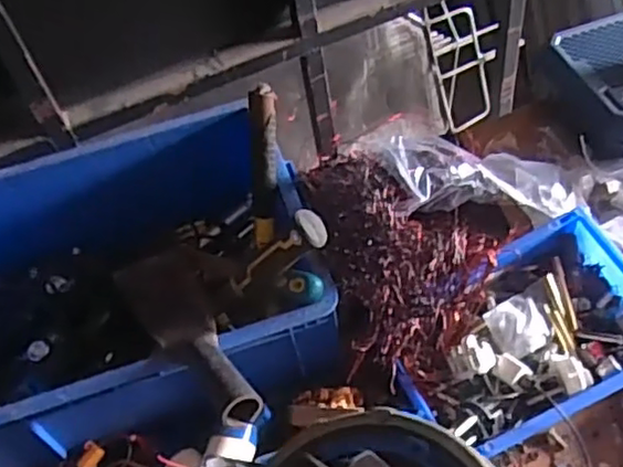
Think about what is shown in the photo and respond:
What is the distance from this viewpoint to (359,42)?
136.6 cm

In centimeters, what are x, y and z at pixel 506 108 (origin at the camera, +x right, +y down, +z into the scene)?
(38.0, -24.3, 133.4)

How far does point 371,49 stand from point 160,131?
1.976 feet

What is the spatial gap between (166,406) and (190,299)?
124 millimetres

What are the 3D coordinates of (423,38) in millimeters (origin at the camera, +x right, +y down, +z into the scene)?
(231, -400, 1417)

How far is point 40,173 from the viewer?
933 millimetres

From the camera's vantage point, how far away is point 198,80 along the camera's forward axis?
3.233 ft

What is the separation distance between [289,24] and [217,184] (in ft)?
0.849

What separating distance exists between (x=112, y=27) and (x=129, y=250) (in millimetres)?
307

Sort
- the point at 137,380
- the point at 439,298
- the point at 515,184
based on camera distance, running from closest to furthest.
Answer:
the point at 137,380 → the point at 439,298 → the point at 515,184

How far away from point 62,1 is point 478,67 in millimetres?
907

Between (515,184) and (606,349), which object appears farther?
(515,184)

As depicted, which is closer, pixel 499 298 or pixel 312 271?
pixel 312 271

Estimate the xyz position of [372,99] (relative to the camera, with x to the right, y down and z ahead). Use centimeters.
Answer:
(13.0, -28.0, 145.9)

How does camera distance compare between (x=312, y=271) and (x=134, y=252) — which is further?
(x=134, y=252)

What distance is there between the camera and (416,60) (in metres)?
1.445

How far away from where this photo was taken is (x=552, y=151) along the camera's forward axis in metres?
1.066

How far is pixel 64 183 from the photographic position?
95.1 centimetres

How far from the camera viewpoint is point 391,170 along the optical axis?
2.779 ft

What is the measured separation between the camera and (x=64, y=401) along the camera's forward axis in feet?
2.281

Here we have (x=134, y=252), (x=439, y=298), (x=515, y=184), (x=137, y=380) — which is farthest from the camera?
(x=134, y=252)

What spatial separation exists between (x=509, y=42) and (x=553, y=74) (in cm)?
17.2

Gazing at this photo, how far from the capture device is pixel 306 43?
3.320 feet
